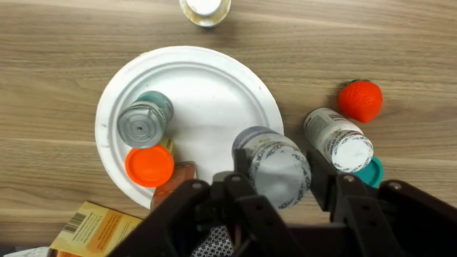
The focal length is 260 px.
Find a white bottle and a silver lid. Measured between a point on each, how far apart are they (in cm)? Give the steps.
White bottle: pixel (337, 137), depth ≈ 24.9 cm
Silver lid: pixel (140, 129), depth ≈ 25.2 cm
Offset across the image ≈ 18.8 cm
Depth offset = 25.2 - 24.9 = 0.3 cm
Distance = √(offset across the image² + depth offset²) = √(18.8² + 0.3²) = 18.8 cm
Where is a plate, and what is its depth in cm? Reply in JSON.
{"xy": [221, 97], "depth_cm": 30.8}
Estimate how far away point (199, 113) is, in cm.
31.5
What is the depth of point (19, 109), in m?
0.309
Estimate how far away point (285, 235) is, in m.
0.080
